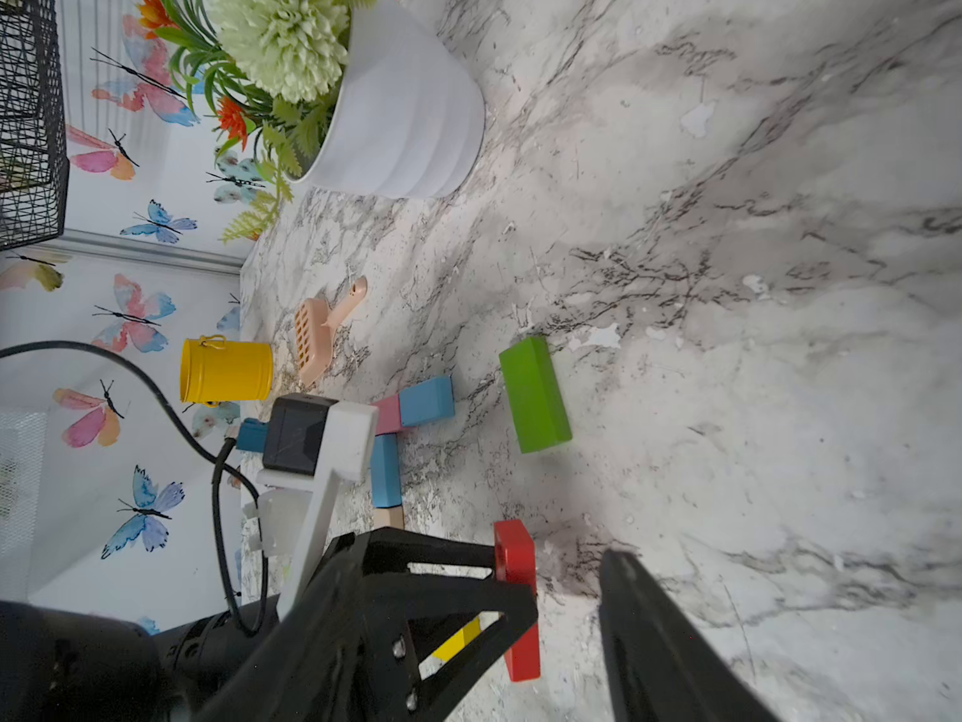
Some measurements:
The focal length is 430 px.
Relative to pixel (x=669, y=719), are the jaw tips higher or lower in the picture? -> The jaw tips are higher in the picture.
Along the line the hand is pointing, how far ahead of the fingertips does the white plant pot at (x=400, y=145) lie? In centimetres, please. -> About 23.4 centimetres along the axis.
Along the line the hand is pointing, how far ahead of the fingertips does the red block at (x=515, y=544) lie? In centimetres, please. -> About 7.2 centimetres along the axis.
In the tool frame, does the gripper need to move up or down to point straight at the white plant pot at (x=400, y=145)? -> To aim directly at the white plant pot at (x=400, y=145), the end effector must shift, in its own frame, up.
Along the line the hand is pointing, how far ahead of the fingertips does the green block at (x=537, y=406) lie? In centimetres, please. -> About 14.4 centimetres along the axis.
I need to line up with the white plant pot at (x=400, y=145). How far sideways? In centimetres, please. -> For the white plant pot at (x=400, y=145): 4.7 centimetres to the left.
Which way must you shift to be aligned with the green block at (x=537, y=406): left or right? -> Right, as far as I can tell.
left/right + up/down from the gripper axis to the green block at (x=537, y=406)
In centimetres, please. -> In the end effector's frame, pointing the fingers straight at the green block at (x=537, y=406) calls for a shift of 3.8 centimetres to the right and 5.8 centimetres down.
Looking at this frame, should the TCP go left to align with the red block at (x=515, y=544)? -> No
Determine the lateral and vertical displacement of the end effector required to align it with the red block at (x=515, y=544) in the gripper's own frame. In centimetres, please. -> To center the red block at (x=515, y=544) on the tool axis, the gripper moves 2.0 centimetres to the right and 7.7 centimetres down.
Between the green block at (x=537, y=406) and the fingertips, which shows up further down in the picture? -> In the picture, the fingertips appear further down.
